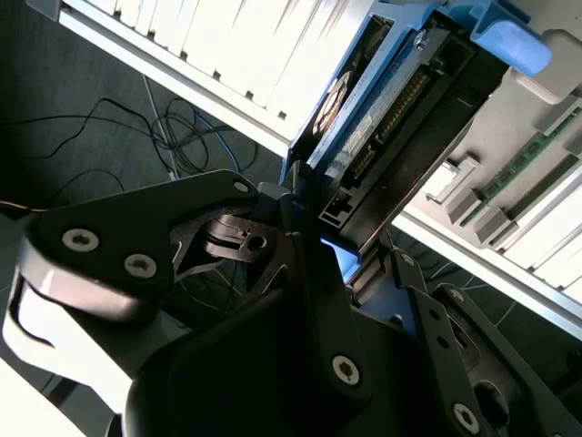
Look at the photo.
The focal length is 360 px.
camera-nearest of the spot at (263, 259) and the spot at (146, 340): The spot at (146, 340).
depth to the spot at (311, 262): 91 mm.
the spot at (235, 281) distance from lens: 1528 mm.
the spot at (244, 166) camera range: 1272 mm.
